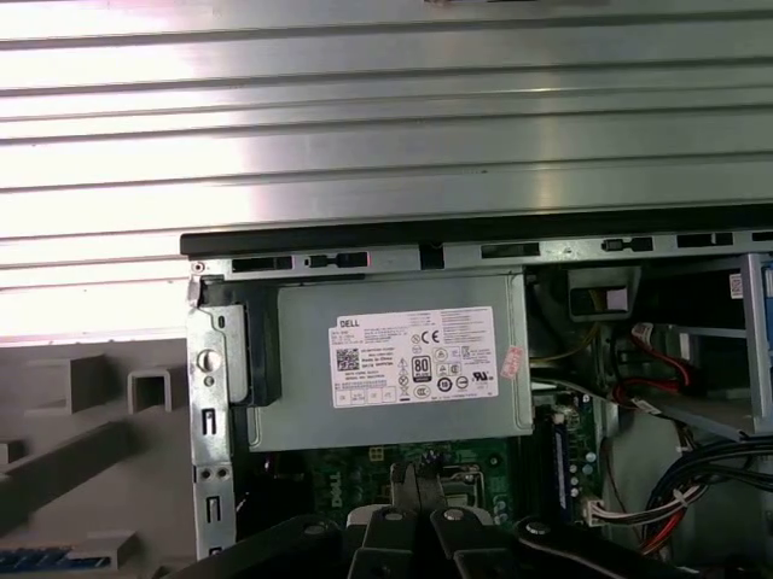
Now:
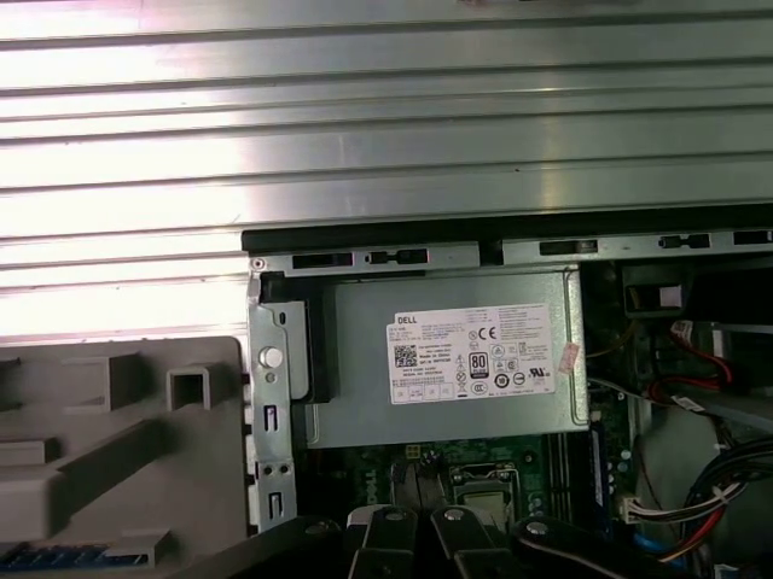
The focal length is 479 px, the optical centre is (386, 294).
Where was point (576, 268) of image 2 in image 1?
[520, 271]
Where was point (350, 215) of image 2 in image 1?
[317, 217]
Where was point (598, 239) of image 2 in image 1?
[540, 242]
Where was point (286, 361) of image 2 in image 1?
[225, 364]
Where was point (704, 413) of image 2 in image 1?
[663, 415]
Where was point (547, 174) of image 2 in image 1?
[515, 175]
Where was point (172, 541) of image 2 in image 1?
[137, 543]
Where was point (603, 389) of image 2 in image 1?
[568, 391]
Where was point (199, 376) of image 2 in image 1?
[161, 379]
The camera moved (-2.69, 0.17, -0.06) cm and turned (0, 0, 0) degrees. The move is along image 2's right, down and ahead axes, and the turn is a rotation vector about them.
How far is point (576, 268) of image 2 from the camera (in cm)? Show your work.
In image 1: (520, 271)
Lens distortion: small
With the camera's turn undone = (520, 271) rotated by (0, 0, 0) degrees = (520, 271)
Shift in x = 520 − 576 = -56 px
Pixels from centre = 520 − 386 = 134 px
Depth = (focal length × move right − pixels from centre × move ahead) / shift = (479 × (-2.69) − 134 × (-0.06)) / (-56) = (-1288.51 − (-8.04)) / (-56) = -1280.47 / (-56) = 22.9 cm
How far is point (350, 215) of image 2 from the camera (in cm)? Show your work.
In image 1: (317, 217)
Lens distortion: small
With the camera's turn undone = (317, 217) rotated by (0, 0, 0) degrees = (317, 217)
Shift in x = 317 − 350 = -33 px
Pixels from centre = 317 − 386 = -69 px
Depth = (focal length × move right − pixels from centre × move ahead) / shift = (479 × (-2.69) − (-69) × (-0.06)) / (-33) = (-1288.51 − 4.14) / (-33) = -1292.65 / (-33) = 39.2 cm
